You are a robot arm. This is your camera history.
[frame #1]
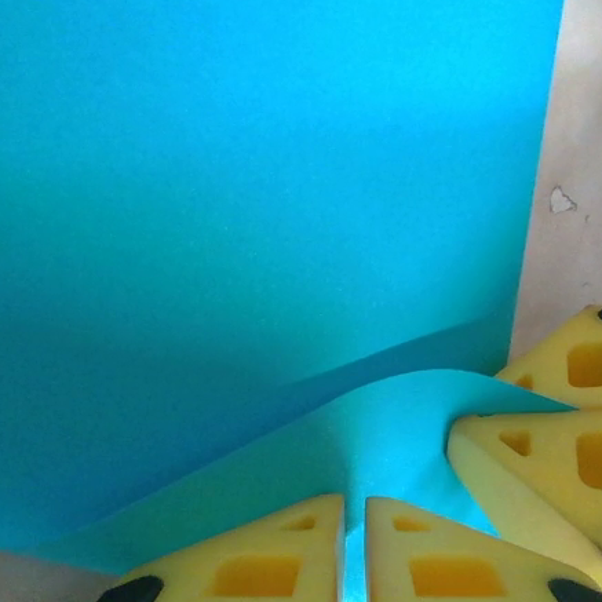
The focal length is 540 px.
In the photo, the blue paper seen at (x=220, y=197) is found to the left of the gripper.
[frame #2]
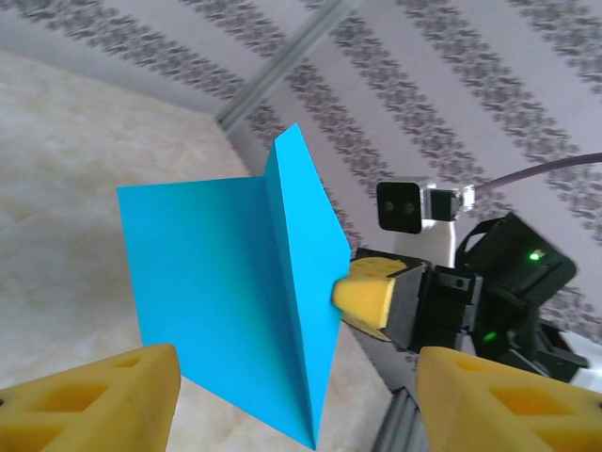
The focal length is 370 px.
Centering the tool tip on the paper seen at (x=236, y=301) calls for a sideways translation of 4 cm to the left.
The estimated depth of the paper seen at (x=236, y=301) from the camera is 23 cm.
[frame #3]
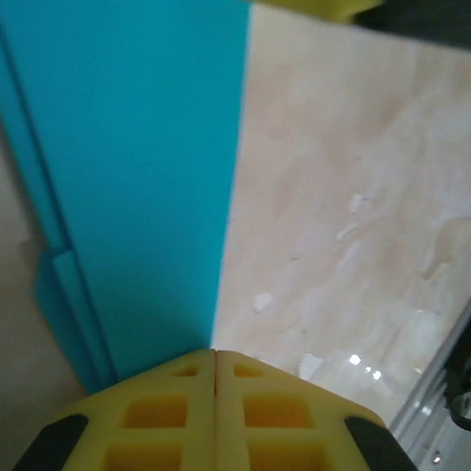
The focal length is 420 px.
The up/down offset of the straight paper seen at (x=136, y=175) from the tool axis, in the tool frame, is 5 cm up.
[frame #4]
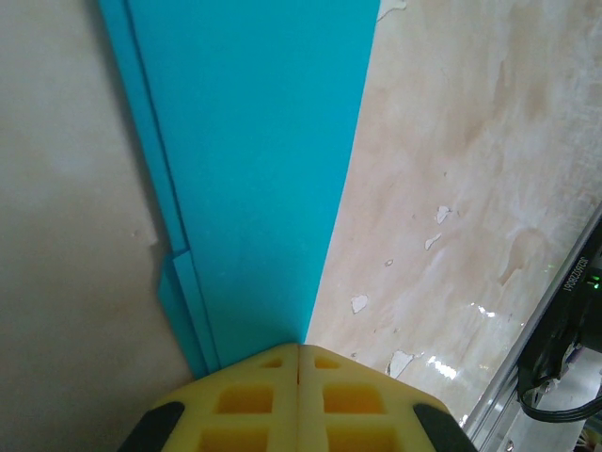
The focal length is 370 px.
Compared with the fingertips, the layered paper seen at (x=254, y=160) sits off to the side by 1 cm to the left.
